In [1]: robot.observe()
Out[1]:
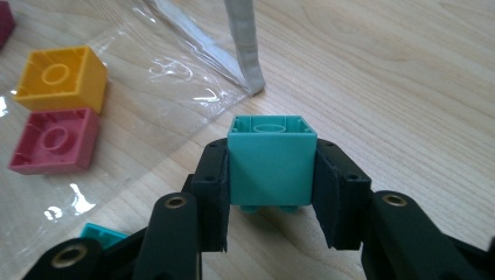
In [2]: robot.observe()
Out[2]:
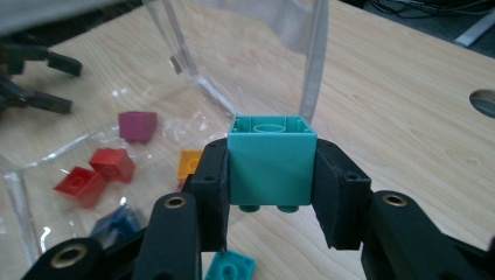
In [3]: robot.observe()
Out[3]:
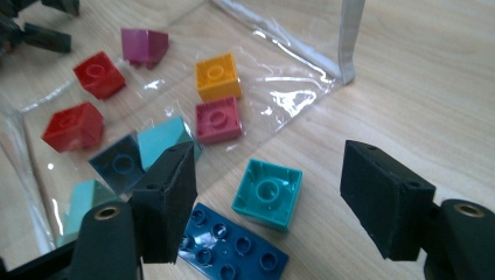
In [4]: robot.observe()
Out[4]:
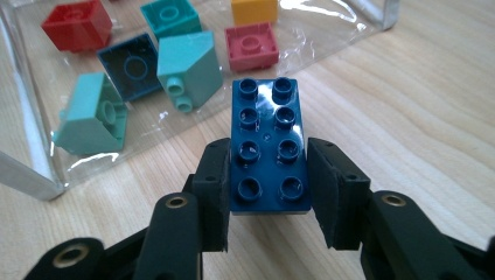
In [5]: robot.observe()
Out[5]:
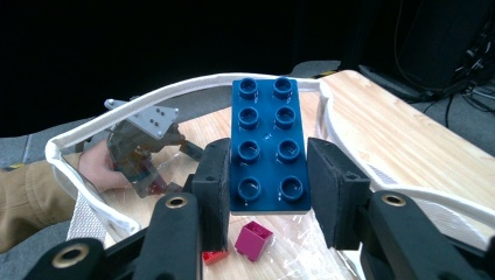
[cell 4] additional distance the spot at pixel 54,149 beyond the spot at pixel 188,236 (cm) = 9.7
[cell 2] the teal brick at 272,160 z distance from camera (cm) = 8.8
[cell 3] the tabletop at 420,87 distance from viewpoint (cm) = 17.9
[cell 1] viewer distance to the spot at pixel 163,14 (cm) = 17.1
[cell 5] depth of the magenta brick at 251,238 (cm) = 29.5
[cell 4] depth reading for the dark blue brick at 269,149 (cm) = 10.8
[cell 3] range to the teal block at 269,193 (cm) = 14.5
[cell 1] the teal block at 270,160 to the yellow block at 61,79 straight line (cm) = 11.3
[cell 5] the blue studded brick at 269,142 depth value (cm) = 12.5
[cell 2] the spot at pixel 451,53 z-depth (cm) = 34.9
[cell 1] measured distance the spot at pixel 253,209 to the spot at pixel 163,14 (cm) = 14.7
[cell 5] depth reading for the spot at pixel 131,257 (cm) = 6.2
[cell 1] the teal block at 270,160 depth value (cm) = 8.6
